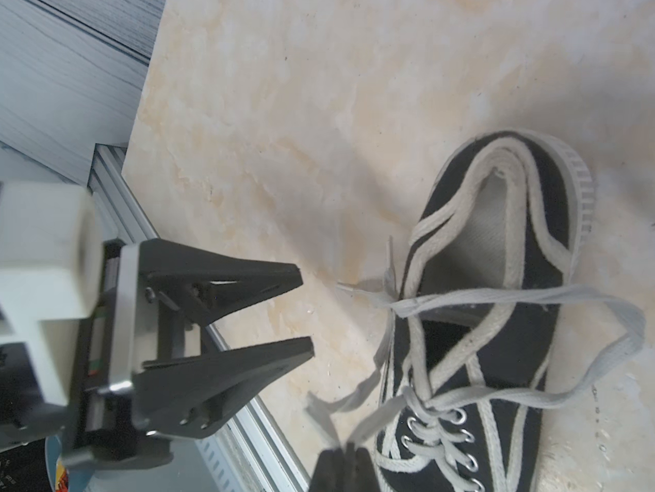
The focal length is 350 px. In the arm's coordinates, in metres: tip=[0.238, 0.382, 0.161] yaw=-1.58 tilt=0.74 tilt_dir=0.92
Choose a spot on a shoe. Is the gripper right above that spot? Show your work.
Shoe: at (500, 232)
Spot straight below the gripper: (436, 378)
Error right in the picture ≈ 0.022 m
Error up in the picture ≈ 0.057 m
Picture right, in the arm's axes = (cos(yaw), sin(yaw)) = (cos(-1.58), sin(-1.58)) = (-0.009, -1.000)
Picture up, in the arm's axes = (-sin(yaw), cos(yaw)) = (1.000, -0.009)
Move = error right * picture right + error up * picture up = 0.022 * (-0.009, -1.000) + 0.057 * (1.000, -0.009) = (0.057, -0.023) m
Target = tip + move = (0.238, 0.382) + (0.057, -0.023) = (0.295, 0.359) m
Distance to move = sqrt(0.057^2 + (-0.023)^2) = 0.061 m
Lined up (within 0.02 m)? 0.061 >= 0.02, so no
